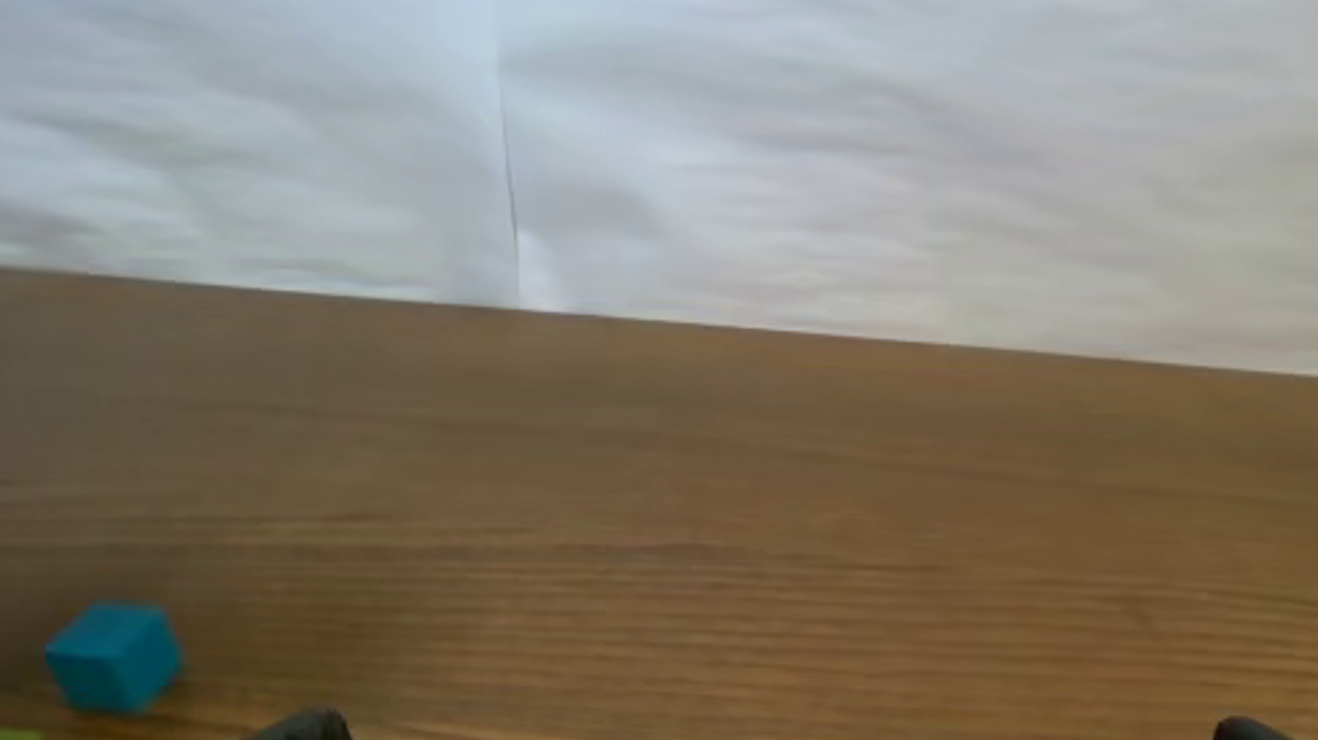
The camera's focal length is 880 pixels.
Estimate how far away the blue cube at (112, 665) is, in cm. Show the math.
Physical size: about 3.9 cm
Endpoints: (112, 604), (112, 711)
Size in the image = 711 - 604 = 107 px
Distance from the camera = focal length * physical size / size in the image = 880 * 3.9 / 107 = 32.1 cm
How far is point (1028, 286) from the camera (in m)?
0.605
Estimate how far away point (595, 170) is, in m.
0.590
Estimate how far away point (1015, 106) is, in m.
0.542
